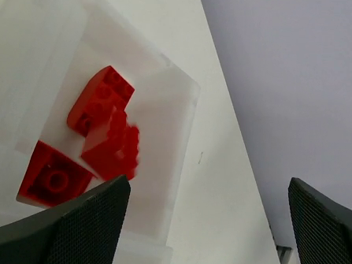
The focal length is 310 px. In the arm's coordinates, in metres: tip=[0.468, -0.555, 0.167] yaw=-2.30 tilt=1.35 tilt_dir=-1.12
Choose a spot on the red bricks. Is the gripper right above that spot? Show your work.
Red bricks: pixel (109, 143)
Spot straight below the gripper: (46, 191)
Gap right in the image ≈ 0.014 m
Gap up in the image ≈ 0.033 m
Image right, in the arm's axes = (cos(yaw), sin(yaw)) = (cos(-2.30), sin(-2.30)) = (-0.666, -0.746)
Image up, in the arm's axes = (-sin(yaw), cos(yaw)) = (0.746, -0.666)
Move = gap right × image right + gap up × image up = 0.014 × (-0.666, -0.746) + 0.033 × (0.746, -0.666) = (0.015, -0.032) m
Target = tip + move = (0.468, -0.555) + (0.015, -0.032) = (0.483, -0.587) m
Distance to move = √(0.015² + (-0.032)²) = 0.035 m
Lined up (within 0.02 m)? 0.035 ≥ 0.02, so no
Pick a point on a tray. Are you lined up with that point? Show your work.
Tray: pixel (179, 104)
Spot straight below the gripper: (46, 191)
Gap right in the image ≈ 0.068 m
Gap up in the image ≈ 0.077 m
Image right, in the arm's axes = (cos(yaw), sin(yaw)) = (cos(-2.30), sin(-2.30)) = (-0.666, -0.746)
Image up, in the arm's axes = (-sin(yaw), cos(yaw)) = (0.746, -0.666)
Move = gap right × image right + gap up × image up = 0.068 × (-0.666, -0.746) + 0.077 × (0.746, -0.666) = (0.012, -0.102) m
Target = tip + move = (0.468, -0.555) + (0.012, -0.102) = (0.480, -0.657) m
Distance to move = √(0.012² + (-0.102)²) = 0.103 m
Lined up (within 0.02 m)? 0.103 ≥ 0.02, so no
